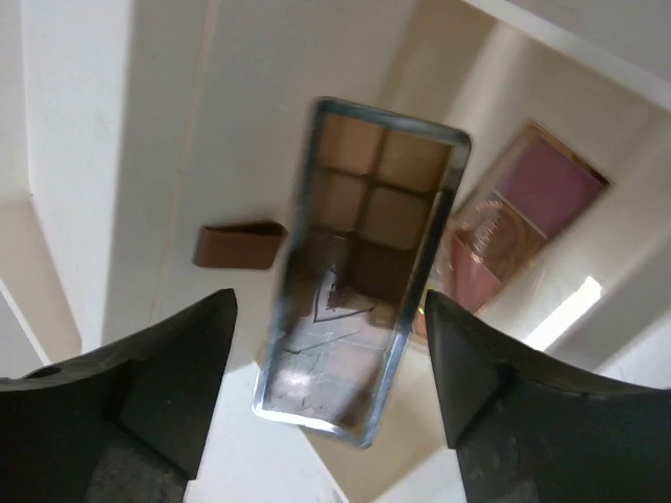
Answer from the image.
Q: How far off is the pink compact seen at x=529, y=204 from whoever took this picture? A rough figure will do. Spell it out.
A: twenty centimetres
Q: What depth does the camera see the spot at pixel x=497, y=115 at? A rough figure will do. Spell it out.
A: twenty centimetres
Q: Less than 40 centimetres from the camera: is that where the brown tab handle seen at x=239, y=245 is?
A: yes
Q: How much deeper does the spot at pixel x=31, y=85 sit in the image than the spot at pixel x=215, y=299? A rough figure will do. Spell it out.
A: ten centimetres
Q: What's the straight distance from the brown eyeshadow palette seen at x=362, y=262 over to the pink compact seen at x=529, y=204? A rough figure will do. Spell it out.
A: eleven centimetres
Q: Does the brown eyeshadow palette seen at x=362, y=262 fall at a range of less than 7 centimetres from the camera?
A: no
